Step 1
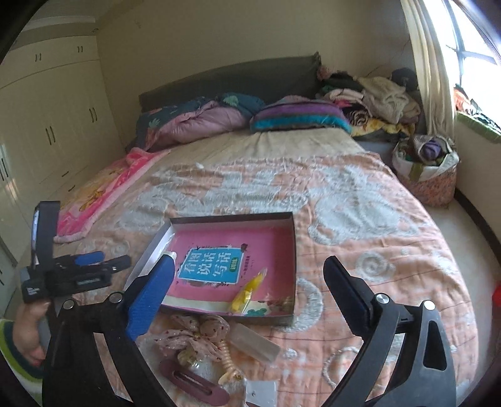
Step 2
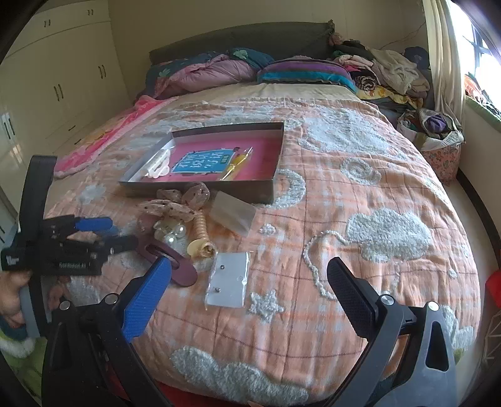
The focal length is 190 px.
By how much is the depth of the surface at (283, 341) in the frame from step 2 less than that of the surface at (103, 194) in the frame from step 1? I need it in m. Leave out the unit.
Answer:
0.607
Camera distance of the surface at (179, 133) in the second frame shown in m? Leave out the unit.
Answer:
0.469
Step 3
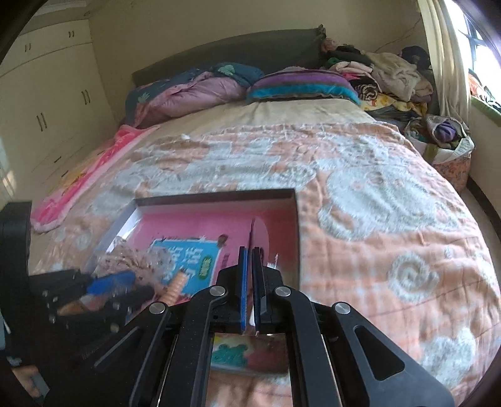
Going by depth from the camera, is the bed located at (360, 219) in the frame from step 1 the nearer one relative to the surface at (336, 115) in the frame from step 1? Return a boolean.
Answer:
true
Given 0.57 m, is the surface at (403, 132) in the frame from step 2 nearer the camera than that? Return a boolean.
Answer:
false
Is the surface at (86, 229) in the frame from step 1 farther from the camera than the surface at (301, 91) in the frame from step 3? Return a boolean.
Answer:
false
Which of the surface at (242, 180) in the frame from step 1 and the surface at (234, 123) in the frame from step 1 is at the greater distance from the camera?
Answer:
surface at (234, 123) in the frame from step 1
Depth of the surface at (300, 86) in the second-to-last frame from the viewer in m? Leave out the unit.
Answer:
0.938
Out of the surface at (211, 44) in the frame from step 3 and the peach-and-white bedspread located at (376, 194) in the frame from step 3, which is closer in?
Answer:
peach-and-white bedspread located at (376, 194) in the frame from step 3
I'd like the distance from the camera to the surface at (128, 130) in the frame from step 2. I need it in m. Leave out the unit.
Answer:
0.754
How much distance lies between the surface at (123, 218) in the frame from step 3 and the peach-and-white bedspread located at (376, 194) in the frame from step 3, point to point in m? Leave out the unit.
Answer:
0.447
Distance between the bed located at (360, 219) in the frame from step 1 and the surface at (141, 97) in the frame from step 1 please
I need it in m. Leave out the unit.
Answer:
2.658
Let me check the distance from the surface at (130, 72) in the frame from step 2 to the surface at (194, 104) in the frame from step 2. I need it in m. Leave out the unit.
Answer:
2.431
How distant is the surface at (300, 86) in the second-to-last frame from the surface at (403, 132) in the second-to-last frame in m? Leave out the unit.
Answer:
0.827
